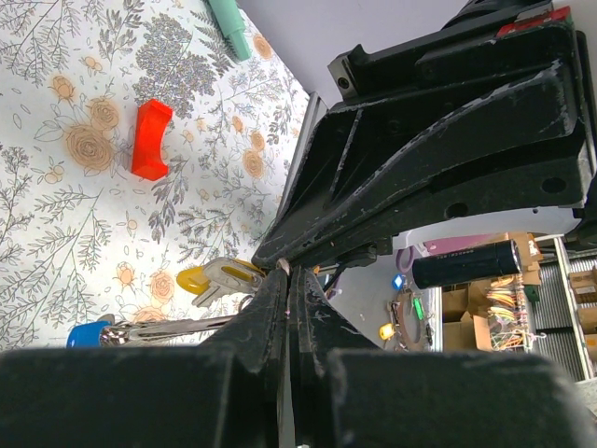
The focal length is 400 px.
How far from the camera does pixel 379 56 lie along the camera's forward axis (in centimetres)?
17.5

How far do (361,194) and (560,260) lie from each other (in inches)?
168.77

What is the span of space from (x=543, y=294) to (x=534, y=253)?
1.745ft

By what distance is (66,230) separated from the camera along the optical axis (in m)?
0.324

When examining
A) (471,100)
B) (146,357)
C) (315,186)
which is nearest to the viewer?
(146,357)

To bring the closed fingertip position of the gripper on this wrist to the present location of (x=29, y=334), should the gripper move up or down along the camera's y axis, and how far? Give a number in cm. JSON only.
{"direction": "down", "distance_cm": 5.9}

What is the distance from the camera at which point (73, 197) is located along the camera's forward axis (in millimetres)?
336

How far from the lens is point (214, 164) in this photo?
0.479 m

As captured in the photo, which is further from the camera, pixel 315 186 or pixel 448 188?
pixel 315 186

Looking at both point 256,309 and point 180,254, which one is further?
point 180,254

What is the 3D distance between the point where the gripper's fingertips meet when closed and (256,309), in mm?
50

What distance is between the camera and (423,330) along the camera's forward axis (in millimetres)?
833

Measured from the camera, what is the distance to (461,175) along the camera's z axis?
145mm

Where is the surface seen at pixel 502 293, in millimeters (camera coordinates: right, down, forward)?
(1645, 561, 3209)

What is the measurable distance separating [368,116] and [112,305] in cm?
27.7

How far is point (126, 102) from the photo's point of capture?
0.402m

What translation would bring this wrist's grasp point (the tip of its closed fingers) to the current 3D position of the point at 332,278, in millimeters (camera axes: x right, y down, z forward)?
(49, 55, 408)

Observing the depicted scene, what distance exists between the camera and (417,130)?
16.1 centimetres

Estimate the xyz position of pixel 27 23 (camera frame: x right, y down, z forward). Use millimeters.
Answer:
(-231, -171, 341)

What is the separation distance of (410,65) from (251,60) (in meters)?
0.479

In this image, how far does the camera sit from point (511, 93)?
122mm

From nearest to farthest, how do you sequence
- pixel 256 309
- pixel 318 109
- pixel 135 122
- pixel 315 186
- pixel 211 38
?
pixel 256 309
pixel 315 186
pixel 135 122
pixel 211 38
pixel 318 109

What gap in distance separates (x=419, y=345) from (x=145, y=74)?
0.679m

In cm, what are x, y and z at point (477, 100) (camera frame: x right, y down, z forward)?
(5.8, -4.0, 12.9)

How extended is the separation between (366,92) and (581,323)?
13.242 feet

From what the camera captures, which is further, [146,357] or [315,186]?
[315,186]

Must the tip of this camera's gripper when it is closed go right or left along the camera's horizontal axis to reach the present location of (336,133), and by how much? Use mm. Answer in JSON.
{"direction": "right", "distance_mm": 19}
